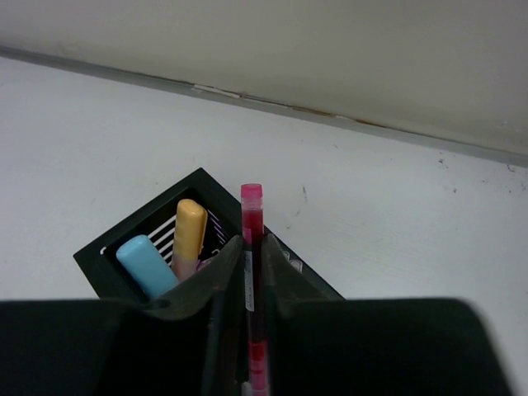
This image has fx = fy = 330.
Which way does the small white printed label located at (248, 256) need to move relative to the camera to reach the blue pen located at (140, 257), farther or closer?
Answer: Farther
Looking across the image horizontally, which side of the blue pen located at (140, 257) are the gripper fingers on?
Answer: Right
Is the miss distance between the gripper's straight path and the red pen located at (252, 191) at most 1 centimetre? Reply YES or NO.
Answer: NO
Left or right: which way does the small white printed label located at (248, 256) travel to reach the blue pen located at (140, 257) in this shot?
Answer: Left
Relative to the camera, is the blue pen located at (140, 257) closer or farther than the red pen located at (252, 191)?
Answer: Farther
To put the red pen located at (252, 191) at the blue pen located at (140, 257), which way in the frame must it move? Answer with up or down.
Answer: Down
